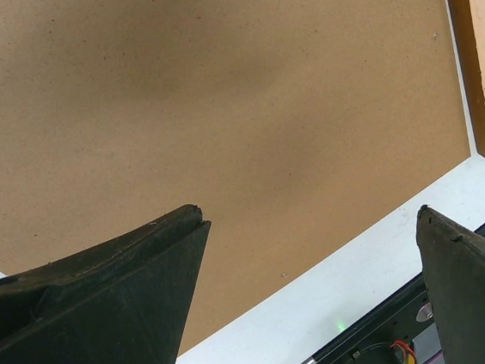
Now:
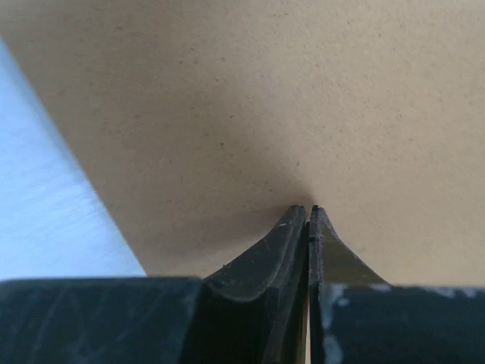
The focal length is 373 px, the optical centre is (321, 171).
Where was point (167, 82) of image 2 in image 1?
out of view
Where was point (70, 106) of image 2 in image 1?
out of view
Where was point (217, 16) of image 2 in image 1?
out of view
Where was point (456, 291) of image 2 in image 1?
on the gripper
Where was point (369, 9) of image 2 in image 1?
out of view
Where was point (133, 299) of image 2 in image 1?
on the gripper
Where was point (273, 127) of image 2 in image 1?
out of view
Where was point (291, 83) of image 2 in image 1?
out of view
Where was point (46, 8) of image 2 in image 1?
out of view
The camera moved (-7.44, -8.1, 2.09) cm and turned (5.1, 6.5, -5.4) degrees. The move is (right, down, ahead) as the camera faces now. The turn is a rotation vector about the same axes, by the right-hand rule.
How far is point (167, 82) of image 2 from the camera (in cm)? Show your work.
Match in image 1: out of view, so can't triangulate
Estimated depth ≈ 10.8 cm
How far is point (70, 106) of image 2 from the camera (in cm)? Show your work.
Match in image 1: out of view, so can't triangulate
Estimated depth ≈ 10.2 cm
